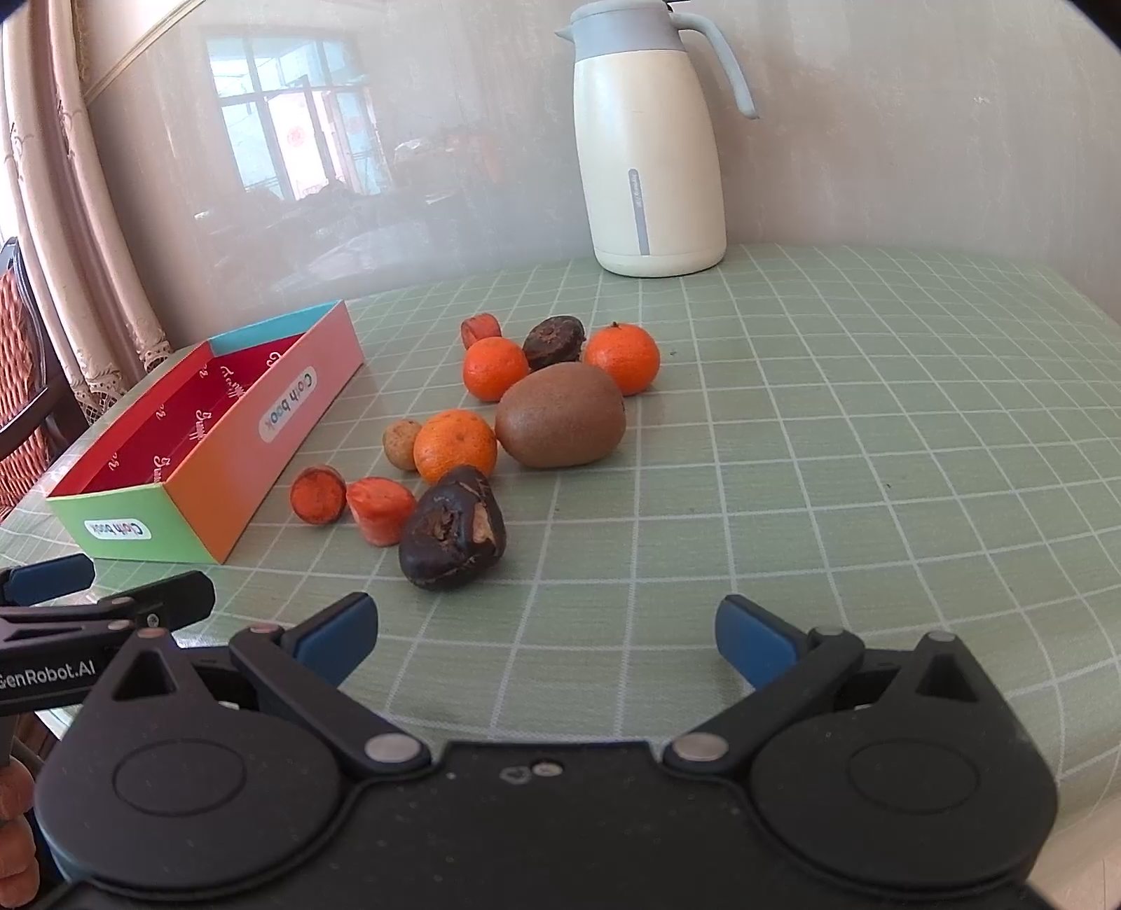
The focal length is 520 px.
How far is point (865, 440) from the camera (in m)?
0.216
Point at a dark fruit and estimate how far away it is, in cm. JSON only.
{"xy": [453, 538], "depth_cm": 18.6}
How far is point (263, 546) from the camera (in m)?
0.239
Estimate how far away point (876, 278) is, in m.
0.362
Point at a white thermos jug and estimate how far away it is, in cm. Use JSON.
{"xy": [644, 124], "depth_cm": 34.6}
